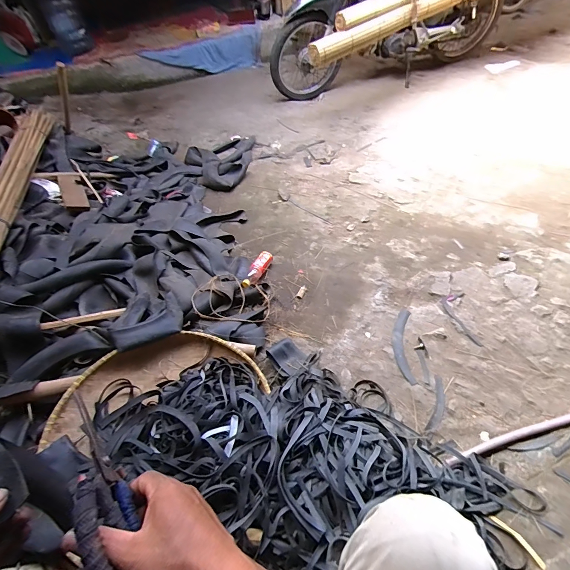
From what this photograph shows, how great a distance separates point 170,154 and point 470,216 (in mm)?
1598

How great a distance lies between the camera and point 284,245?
141.2 cm

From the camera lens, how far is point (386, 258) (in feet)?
4.312

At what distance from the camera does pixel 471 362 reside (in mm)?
963

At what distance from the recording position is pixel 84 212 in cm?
133.2

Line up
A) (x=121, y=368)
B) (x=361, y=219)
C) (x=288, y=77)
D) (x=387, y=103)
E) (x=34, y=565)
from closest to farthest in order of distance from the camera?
(x=34, y=565)
(x=121, y=368)
(x=361, y=219)
(x=387, y=103)
(x=288, y=77)

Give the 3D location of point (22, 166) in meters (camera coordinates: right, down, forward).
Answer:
(-1.000, -0.453, 1.273)

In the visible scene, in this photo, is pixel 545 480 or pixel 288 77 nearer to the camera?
pixel 545 480

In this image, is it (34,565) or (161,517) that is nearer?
(161,517)

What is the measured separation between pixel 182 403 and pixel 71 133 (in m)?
1.570

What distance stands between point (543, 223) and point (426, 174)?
0.552 meters

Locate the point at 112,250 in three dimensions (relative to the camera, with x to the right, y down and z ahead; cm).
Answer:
(-59.3, -11.8, 115.1)

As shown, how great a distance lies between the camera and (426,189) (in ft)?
5.102

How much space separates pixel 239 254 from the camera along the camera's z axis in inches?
54.17

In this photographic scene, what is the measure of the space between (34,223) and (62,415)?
681 mm

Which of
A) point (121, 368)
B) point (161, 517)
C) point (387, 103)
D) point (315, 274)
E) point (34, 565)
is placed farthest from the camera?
point (387, 103)

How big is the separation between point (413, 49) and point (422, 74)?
0.673 feet

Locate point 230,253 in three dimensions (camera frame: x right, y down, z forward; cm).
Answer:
(-22.1, -12.7, 135.7)

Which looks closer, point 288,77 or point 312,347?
point 312,347

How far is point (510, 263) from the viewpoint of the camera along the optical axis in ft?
3.888

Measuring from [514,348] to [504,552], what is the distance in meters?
0.534

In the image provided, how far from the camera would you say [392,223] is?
144.7cm

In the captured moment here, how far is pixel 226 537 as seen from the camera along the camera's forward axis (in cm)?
30.1
